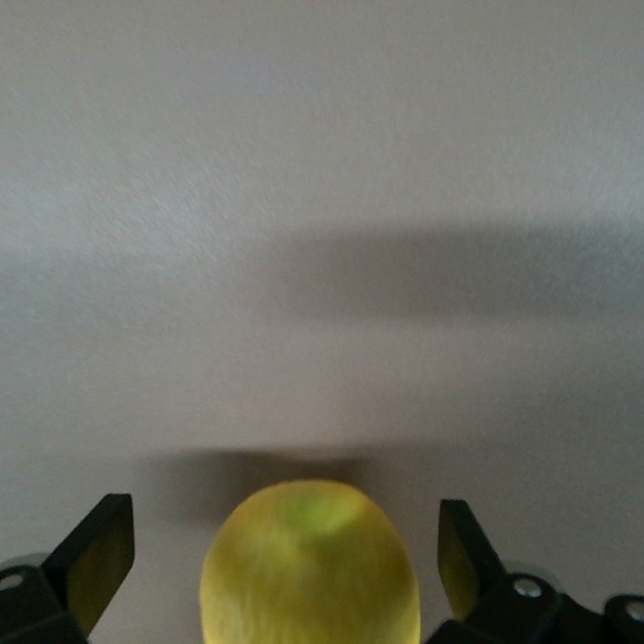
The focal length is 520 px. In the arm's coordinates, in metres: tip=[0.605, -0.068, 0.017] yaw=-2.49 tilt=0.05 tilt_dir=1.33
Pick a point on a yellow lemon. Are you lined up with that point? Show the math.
Yellow lemon: at (307, 564)
Where the gripper would land: (286, 524)
Error right in the image ≈ 0.009 m
Error up in the image ≈ 0.003 m
Image right, in the arm's axes = (cos(yaw), sin(yaw)) = (cos(-2.49), sin(-2.49)) = (-0.795, -0.606)
Image up, in the arm's axes = (-sin(yaw), cos(yaw)) = (0.606, -0.795)
Move = error right × image right + error up × image up = 0.009 × (-0.795, -0.606) + 0.003 × (0.606, -0.795) = (-0.005, -0.008) m
Target = tip + move = (0.605, -0.068) + (-0.005, -0.008) = (0.600, -0.076) m
Distance to move = √((-0.005)² + (-0.008)²) = 0.009 m
Lined up (within 0.02 m)? 0.009 < 0.02, so yes
